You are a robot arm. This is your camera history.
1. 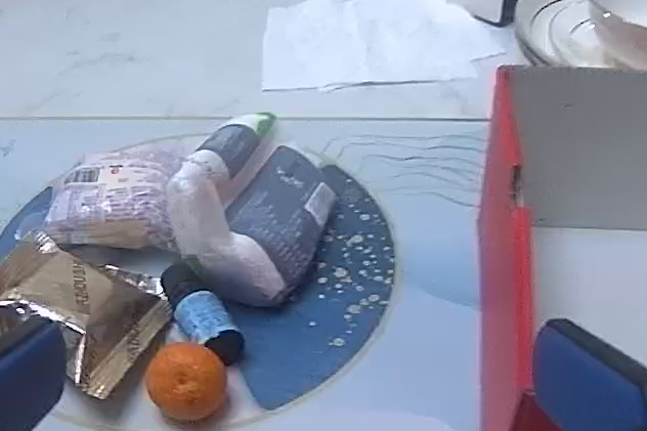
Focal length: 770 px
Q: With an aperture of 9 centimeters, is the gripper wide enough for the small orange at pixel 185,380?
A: yep
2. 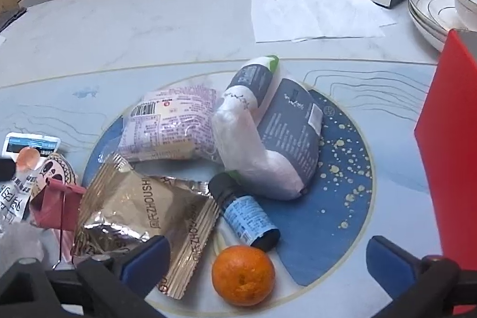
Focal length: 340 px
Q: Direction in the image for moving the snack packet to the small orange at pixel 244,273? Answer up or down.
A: down
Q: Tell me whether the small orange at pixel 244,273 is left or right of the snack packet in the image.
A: right
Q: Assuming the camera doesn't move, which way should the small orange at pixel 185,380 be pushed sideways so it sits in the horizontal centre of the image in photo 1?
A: right
